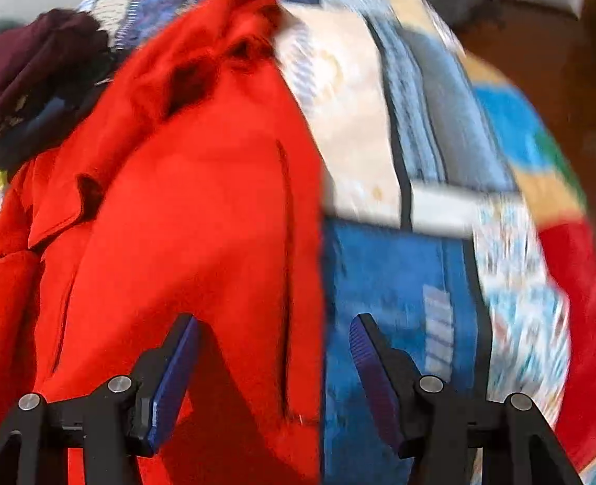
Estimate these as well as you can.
I want to know how far the surface at (178, 398) is from the surface at (182, 368). Use meters. No need to be exact.
0.01 metres

Which of the surface at (155, 198) and the surface at (182, 368) is the camera farther from?
A. the surface at (182, 368) B. the surface at (155, 198)
B.

For the surface at (383, 49) and the surface at (178, 398), how much farther from the camera is the first?
A. 0.15 metres B. 0.33 metres C. 0.07 metres
A.

Compute the depth of the surface at (68, 13) in camera coordinates.
A. 0.07 metres B. 0.15 metres C. 0.30 metres
C.

